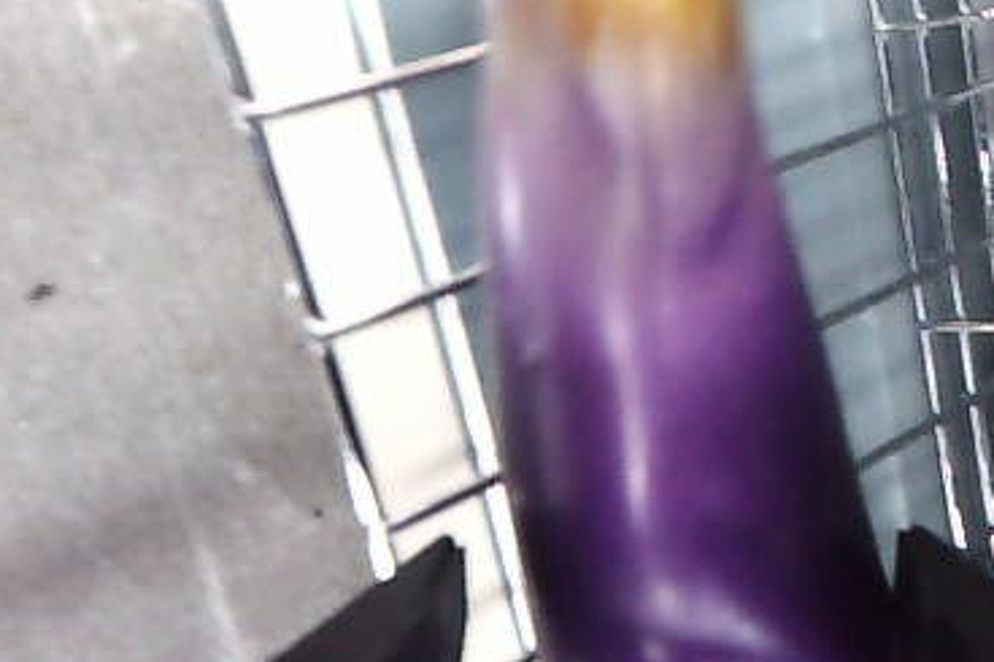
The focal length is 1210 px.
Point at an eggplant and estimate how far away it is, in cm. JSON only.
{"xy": [684, 447], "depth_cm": 11.3}
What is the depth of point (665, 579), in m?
0.112
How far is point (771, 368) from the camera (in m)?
0.115
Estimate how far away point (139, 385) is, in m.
0.186
